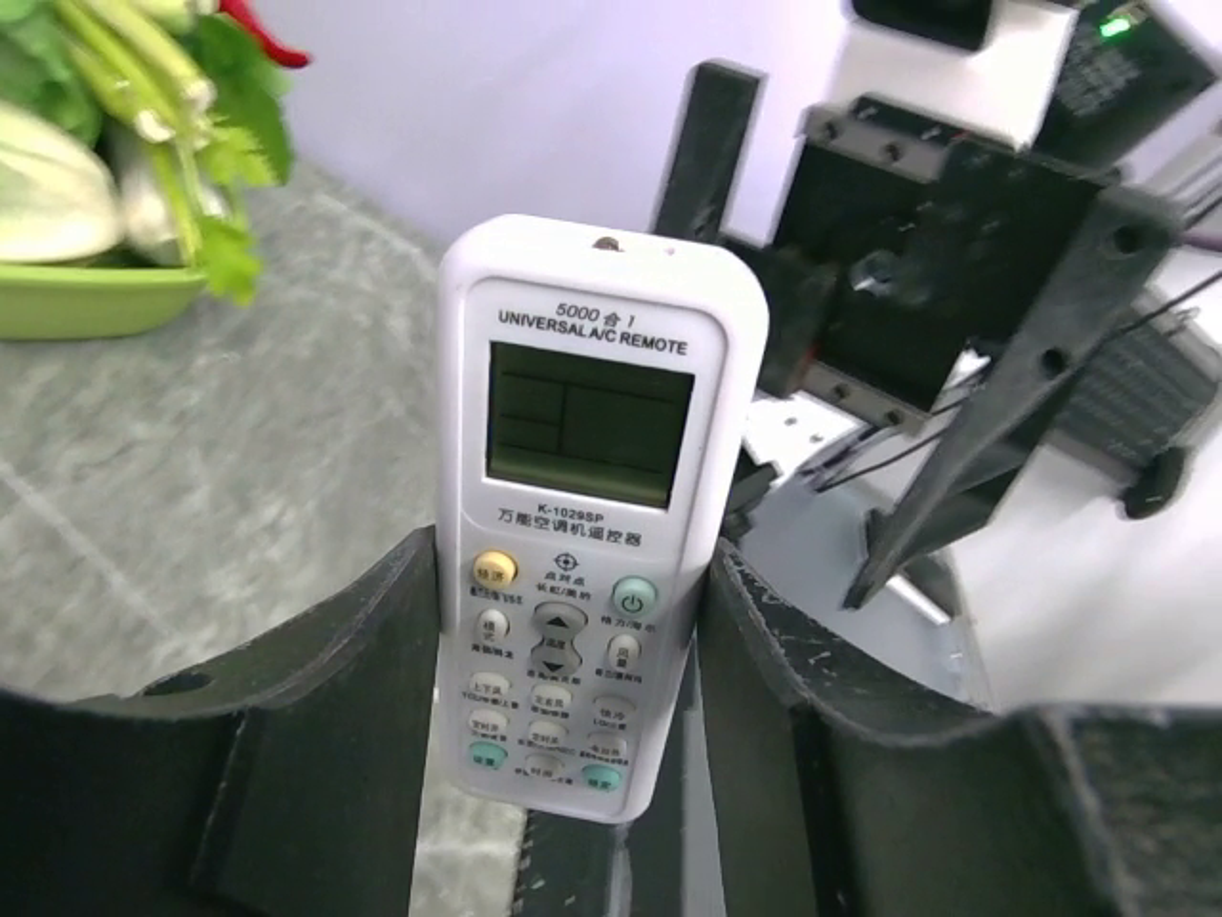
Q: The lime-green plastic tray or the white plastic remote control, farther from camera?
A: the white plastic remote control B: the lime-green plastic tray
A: B
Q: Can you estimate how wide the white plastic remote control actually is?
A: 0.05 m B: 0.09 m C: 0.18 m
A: A
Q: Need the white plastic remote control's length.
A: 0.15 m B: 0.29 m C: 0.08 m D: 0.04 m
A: C
